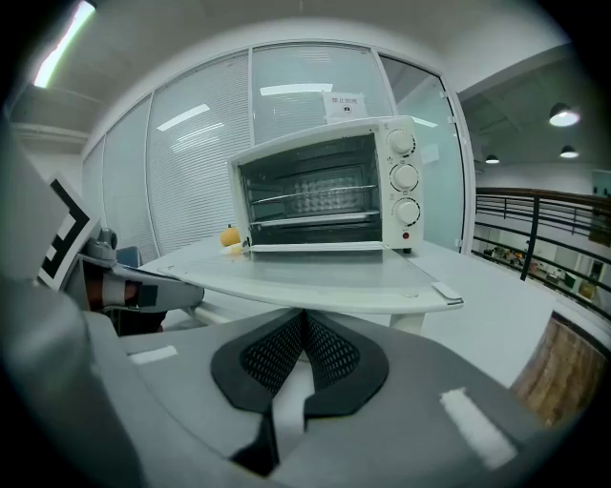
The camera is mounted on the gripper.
Give an estimate of the distance between the point at (x=295, y=320) and the point at (x=277, y=167). [inches] Digits only. 15.0
Camera-to-point at (x=295, y=320) range (inches)? Digits only. 3.6
The point at (x=420, y=197) nearer to the lens than the point at (x=439, y=239)? Yes.
Which one is closer to the lens, the point at (x=430, y=254) or the point at (x=395, y=158), in this image? point at (x=395, y=158)
Work out how far the point at (x=260, y=209) is from the camera's viewpoint. [inches] Digits only. 15.4
